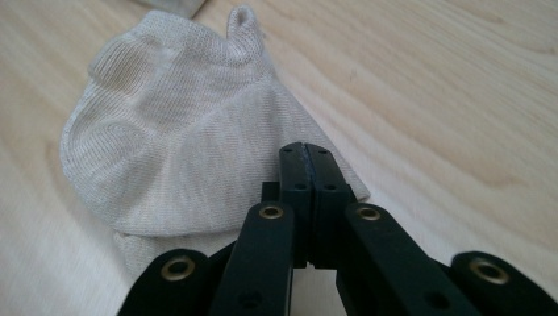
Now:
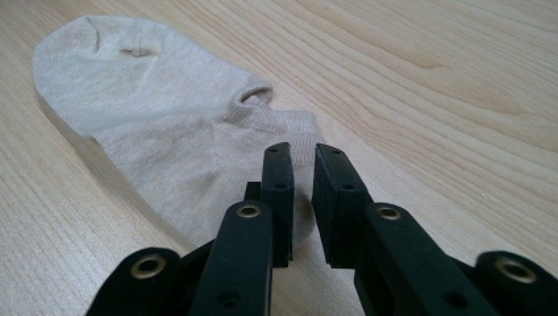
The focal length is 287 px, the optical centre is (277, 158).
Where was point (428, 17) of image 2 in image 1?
[490, 90]
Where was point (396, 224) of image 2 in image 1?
on the gripper
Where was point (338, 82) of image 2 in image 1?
hidden
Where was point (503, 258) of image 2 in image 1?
on the gripper
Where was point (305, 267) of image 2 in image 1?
out of view
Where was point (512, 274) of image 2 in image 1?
on the gripper
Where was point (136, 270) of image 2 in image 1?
on the gripper
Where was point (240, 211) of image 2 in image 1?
on the gripper
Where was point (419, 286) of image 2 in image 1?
on the gripper
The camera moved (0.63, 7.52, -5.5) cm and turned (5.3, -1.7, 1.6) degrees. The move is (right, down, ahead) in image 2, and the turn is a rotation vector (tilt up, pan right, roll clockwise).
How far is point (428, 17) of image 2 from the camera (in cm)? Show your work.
Match in image 1: (490, 90)
Lens distortion: small
With the camera's turn undone = (490, 90) rotated by (-5.3, 1.7, -1.6) degrees = (498, 110)
Disparity in y = 110 - 17 = 93 px
Pixels from centre = 110 - 158 = -48 px
Depth = (focal length × move down - pixels from centre × move ahead) / disparity = (287 × 7.52 - (-48) × (-5.5)) / 93 = (2158.24 - 264) / 93 = 1894.24 / 93 = 20.4 cm
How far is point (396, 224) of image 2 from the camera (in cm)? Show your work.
Match in image 1: it moves with the camera, so can't triangulate
Depth ≈ 6.4 cm
